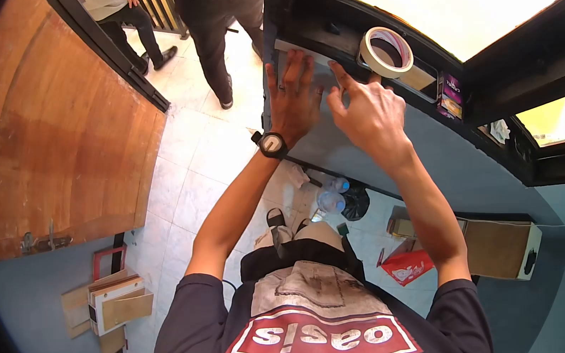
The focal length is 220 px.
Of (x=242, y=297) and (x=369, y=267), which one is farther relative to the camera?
(x=369, y=267)

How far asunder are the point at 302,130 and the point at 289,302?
0.304m

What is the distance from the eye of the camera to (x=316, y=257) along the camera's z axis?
51.0 cm

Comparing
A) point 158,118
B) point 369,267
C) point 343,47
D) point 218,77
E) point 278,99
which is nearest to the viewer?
point 343,47

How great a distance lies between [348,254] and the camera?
57.6 cm

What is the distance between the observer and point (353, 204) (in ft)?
4.450

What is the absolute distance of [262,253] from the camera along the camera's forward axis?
22.06 inches

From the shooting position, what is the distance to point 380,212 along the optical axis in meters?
1.421

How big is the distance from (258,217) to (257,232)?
0.099 metres

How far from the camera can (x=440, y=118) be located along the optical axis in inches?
13.07

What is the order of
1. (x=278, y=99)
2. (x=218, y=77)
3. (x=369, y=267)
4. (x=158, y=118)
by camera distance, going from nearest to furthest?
(x=278, y=99), (x=218, y=77), (x=158, y=118), (x=369, y=267)

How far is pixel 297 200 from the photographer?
1427mm

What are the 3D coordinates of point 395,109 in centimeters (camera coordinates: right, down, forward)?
(15.1, -8.9, 25.8)

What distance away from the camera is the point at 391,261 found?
1.299 metres

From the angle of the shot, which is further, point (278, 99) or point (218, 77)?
point (218, 77)

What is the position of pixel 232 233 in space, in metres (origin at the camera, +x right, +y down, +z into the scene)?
(-0.090, 0.101, 0.376)

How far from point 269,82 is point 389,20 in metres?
0.254

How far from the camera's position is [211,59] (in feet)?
3.214

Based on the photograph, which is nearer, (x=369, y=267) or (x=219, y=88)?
(x=219, y=88)

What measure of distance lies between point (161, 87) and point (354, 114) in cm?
172.0

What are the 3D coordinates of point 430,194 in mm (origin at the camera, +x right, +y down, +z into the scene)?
(206, 28, 257)

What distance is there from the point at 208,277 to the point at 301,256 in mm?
269

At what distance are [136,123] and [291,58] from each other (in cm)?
110.6
